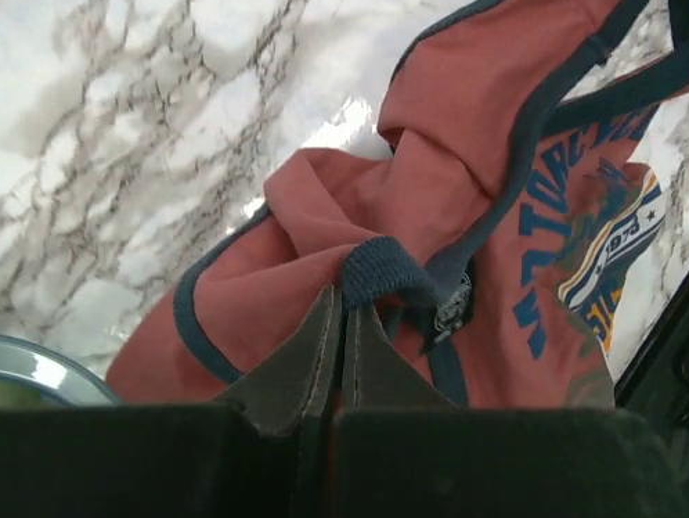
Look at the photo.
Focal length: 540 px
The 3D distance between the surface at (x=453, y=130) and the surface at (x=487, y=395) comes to 120mm.
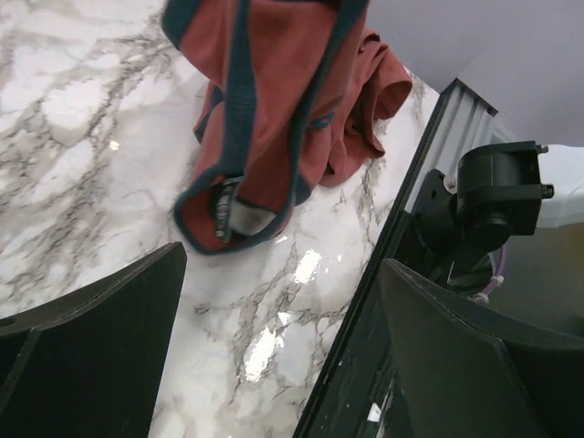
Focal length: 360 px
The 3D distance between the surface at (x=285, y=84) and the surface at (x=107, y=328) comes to 142mm.
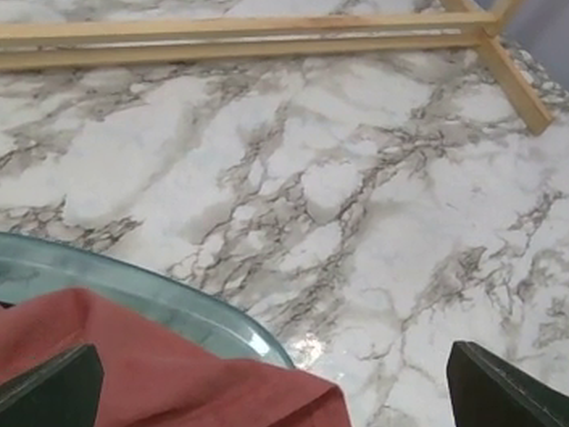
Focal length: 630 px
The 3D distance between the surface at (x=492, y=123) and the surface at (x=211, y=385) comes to 506mm.
